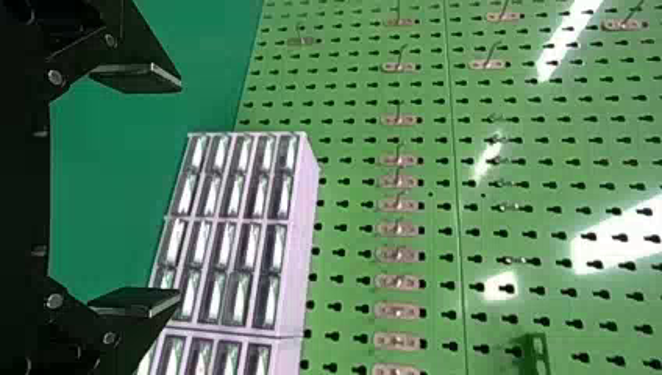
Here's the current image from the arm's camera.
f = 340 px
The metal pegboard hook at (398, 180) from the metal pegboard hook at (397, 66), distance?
Approximately 29.7 cm.
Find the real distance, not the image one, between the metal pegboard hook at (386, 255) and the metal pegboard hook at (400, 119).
Approximately 30.4 cm.
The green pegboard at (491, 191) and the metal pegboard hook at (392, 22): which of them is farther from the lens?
The metal pegboard hook.
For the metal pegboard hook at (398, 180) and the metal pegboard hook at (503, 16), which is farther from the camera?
The metal pegboard hook at (503, 16).
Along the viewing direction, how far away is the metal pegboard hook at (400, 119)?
Approximately 74.4 cm.
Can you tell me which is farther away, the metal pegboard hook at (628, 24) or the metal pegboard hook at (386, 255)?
The metal pegboard hook at (628, 24).
